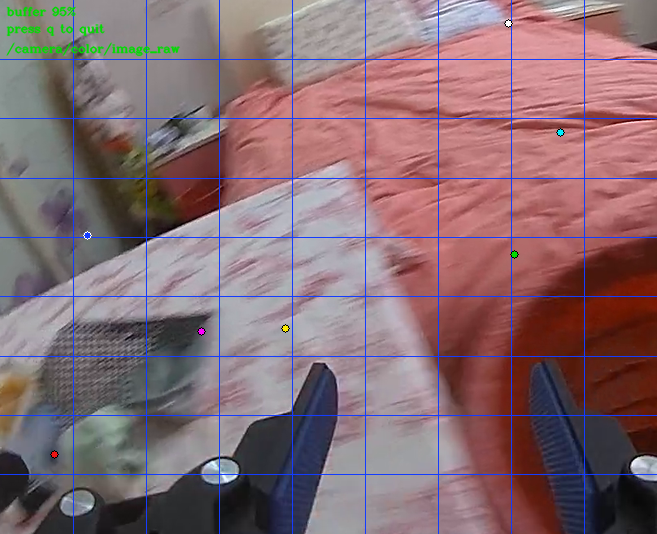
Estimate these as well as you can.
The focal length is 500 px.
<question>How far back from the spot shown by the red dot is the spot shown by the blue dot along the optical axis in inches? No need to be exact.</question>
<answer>76 inches</answer>
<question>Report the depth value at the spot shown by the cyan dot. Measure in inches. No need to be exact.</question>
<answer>39 inches</answer>
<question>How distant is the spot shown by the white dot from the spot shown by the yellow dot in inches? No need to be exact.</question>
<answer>83 inches</answer>
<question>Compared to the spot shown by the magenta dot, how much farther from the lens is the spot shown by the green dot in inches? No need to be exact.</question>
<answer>14 inches</answer>
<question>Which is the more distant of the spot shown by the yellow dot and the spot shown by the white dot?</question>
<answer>the spot shown by the white dot</answer>
